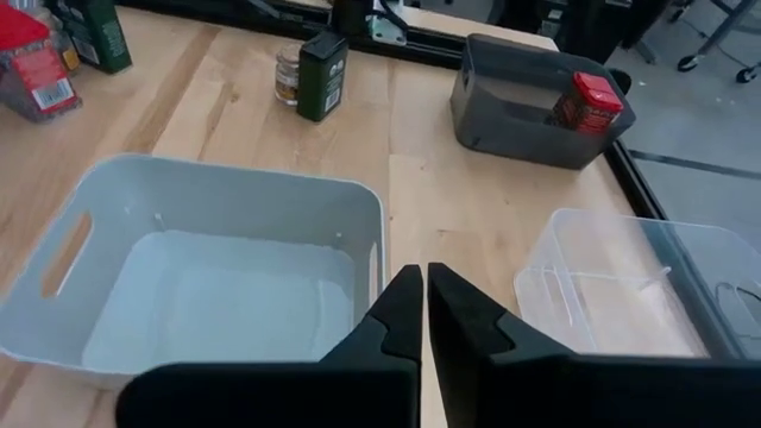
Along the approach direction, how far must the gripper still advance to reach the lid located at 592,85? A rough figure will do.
38 cm more.

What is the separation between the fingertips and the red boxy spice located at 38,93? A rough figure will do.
It measures 41 cm.

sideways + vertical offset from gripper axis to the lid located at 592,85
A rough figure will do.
You'd go 23 cm to the right and 4 cm up.

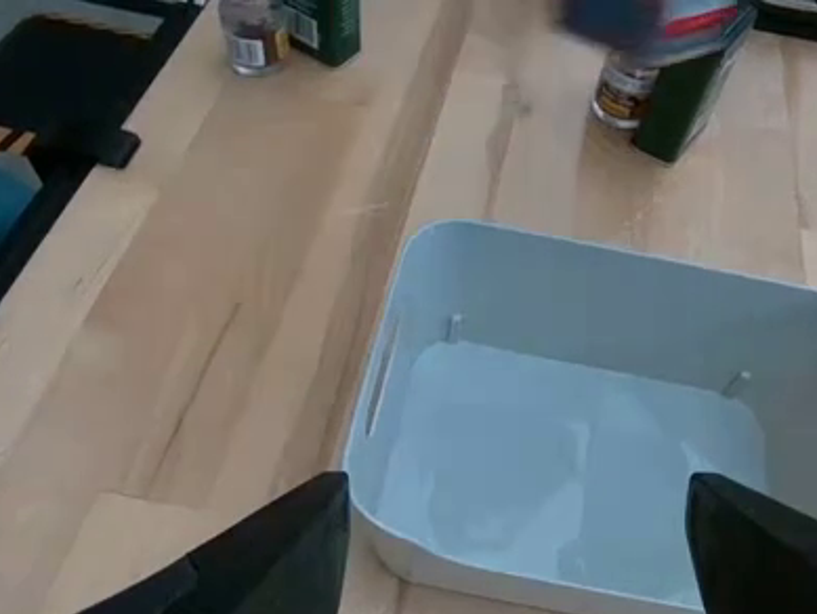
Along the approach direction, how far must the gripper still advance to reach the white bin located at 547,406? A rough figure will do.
21 cm more.

